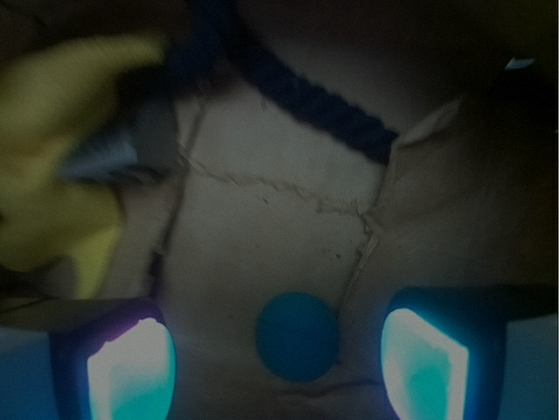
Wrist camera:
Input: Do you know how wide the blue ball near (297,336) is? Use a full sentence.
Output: Measured across, the blue ball near (297,336) comes to 1.5 inches.
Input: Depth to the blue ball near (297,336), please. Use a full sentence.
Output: In this image, the depth of the blue ball near (297,336) is roughly 4.9 inches.
